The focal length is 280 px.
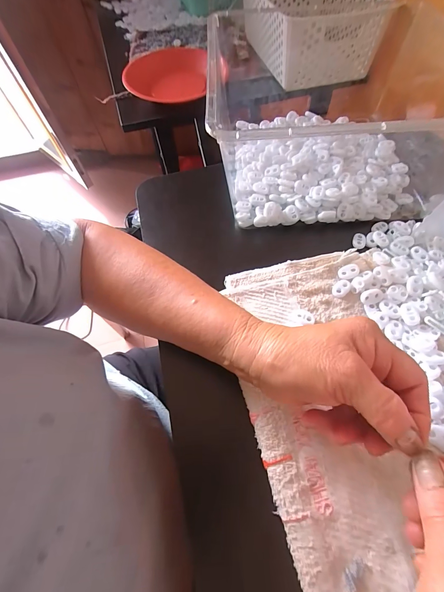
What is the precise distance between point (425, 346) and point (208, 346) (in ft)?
0.651

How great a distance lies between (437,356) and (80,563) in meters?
0.298

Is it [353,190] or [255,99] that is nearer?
[353,190]

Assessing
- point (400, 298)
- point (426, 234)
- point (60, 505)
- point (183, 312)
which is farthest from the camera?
point (426, 234)

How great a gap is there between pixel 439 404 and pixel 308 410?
0.115 meters

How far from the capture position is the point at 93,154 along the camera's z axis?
1.564m

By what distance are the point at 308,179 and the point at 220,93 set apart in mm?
259

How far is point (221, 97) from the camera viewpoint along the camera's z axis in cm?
48.0

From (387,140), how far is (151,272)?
1.301ft

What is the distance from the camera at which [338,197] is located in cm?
34.3

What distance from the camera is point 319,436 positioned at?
0.242 m

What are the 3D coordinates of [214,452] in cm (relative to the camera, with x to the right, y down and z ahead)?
(-1.0, 23.1, 43.6)

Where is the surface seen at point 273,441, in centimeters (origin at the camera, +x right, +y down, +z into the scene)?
(4.3, 11.8, 23.7)

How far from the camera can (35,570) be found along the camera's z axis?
6.12 inches

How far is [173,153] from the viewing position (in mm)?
572

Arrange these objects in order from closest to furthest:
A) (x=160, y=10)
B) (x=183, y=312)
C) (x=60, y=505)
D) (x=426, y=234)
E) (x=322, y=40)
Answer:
(x=60, y=505), (x=183, y=312), (x=426, y=234), (x=322, y=40), (x=160, y=10)

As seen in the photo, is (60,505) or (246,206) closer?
(60,505)

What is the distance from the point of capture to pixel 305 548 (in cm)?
20.7

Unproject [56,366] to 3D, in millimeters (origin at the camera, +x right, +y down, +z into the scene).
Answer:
(-124, 52, 223)

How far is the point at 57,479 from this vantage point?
0.183 meters

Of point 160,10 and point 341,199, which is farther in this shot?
point 160,10

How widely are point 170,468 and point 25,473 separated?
182 millimetres

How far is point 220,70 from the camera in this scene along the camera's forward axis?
16.53 inches
